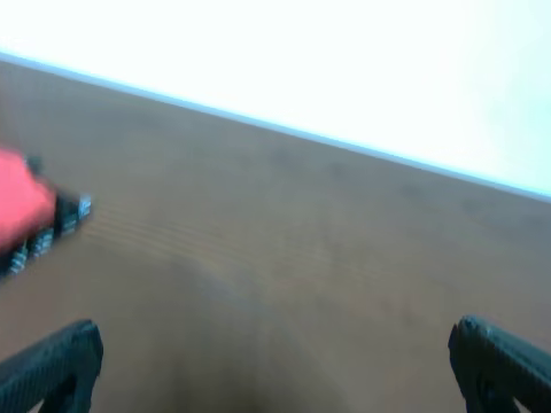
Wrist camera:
How distant is the surface at 408,218 from the surface at 137,18?
(A) 984 millimeters
(B) 1981 millimeters
(C) 489 millimeters
Answer: (C) 489 millimeters
How distant is the surface at 233,56 from the surface at 351,308?
(A) 416 millimeters
(B) 225 millimeters
Answer: (A) 416 millimeters
How distant is the surface at 301,22 from the surface at 488,211?
(A) 750 millimeters
(B) 384 millimeters
Answer: (B) 384 millimeters
From the camera, how far is the surface at 408,218?
(A) 291 millimeters
(B) 791 millimeters
(C) 480 millimeters
(D) 1304 millimeters
Answer: (C) 480 millimeters
What is the distance between the camera and the surface at 137,18?
(A) 338 millimeters
(B) 204 millimeters
(C) 925 millimeters
(D) 559 millimeters
Answer: (D) 559 millimeters
From the camera, how far is the surface at 488,211?
(A) 344 millimeters
(B) 540 millimeters
(C) 847 millimeters
Answer: (B) 540 millimeters
depth of the surface at 233,56
(A) 568 millimeters
(B) 61 millimeters
(C) 128 millimeters
(D) 270 millimeters
Answer: (A) 568 millimeters
From where the camera stands, is the surface at 463,141 or the surface at 351,308 closer?
(A) the surface at 351,308
(B) the surface at 463,141
Answer: (A) the surface at 351,308
